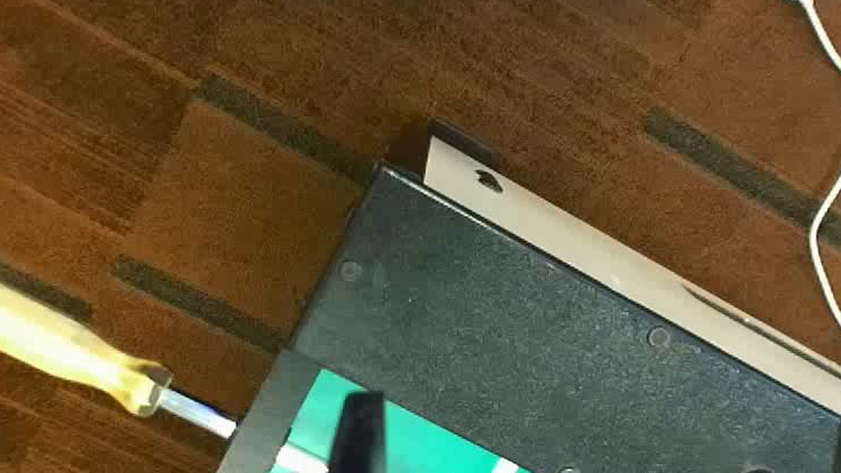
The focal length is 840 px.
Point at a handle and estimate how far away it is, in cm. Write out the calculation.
Location: (1, 317)
Edge pixels: (48, 373), (74, 321)
Span in pixels = √((74 - 48)² + (373 - 321)²) = 58 px
Physical span ≈ 3.5 cm
Depth = focal length × physical span / span in pixels = 840 × 3.5 / 58 = 50.7 cm
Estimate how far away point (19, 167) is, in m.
1.305
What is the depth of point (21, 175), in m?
1.308
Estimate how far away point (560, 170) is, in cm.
129.8
